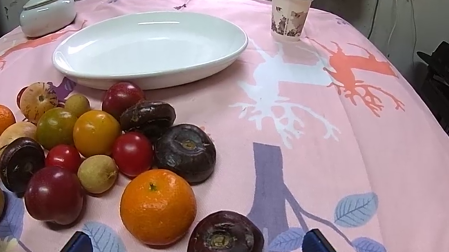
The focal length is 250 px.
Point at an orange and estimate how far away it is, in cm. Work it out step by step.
Location: (157, 203)
Endpoints: (127, 185), (188, 228)
Span in the image = sqrt((188 - 127)^2 + (228 - 185)^2) = 75 px
Actual span: about 4.2 cm
Depth = focal length * actual span / span in the image = 250 * 4.2 / 75 = 14.0 cm
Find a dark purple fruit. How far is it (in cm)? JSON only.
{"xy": [225, 245], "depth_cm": 12.7}
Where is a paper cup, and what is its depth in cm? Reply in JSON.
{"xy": [291, 5], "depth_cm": 32.1}
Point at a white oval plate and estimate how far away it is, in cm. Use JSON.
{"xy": [153, 50], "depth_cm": 32.0}
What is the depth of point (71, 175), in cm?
14.7
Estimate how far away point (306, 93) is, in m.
0.256
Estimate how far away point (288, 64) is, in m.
0.305
